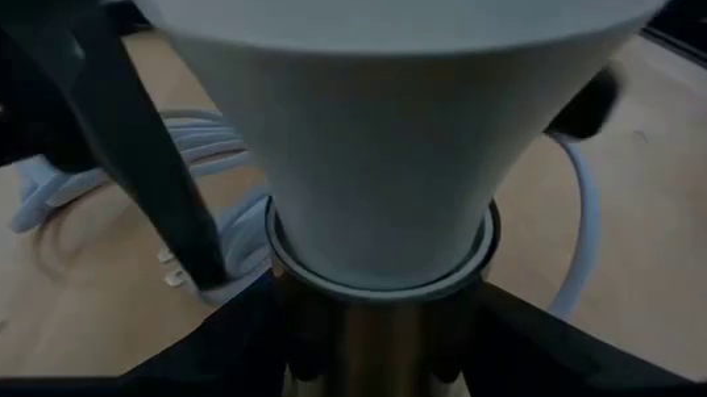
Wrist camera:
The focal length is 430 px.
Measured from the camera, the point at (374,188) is 2.2in away.
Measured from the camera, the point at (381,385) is 3.2in away.
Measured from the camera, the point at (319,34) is 1.7in away.
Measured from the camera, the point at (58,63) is 3.6in away.
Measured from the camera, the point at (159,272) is 5.9in away.
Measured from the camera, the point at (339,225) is 2.4in away.
